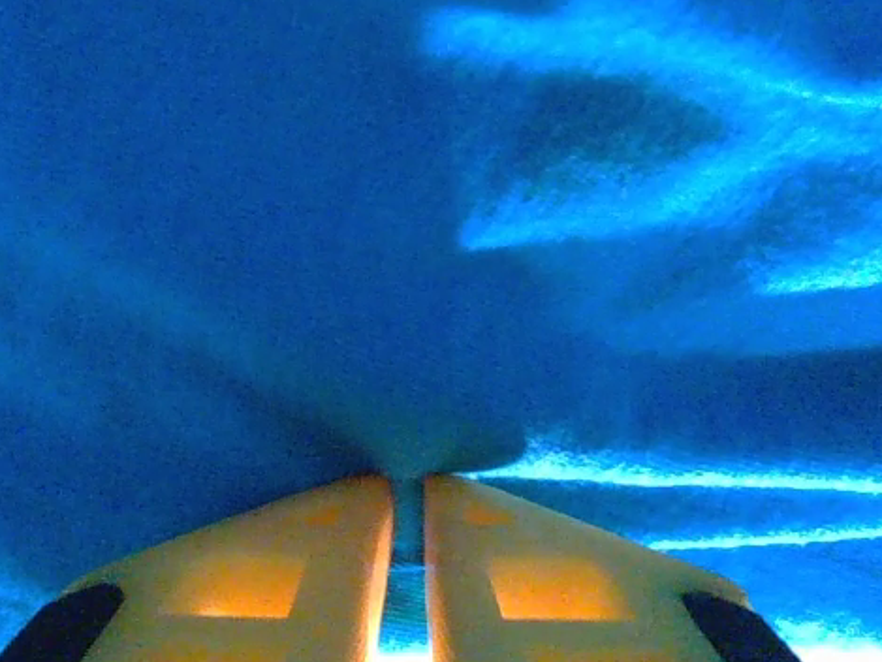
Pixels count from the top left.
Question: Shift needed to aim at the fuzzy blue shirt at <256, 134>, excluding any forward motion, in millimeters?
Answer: Left by 14 millimetres; up by 50 millimetres.

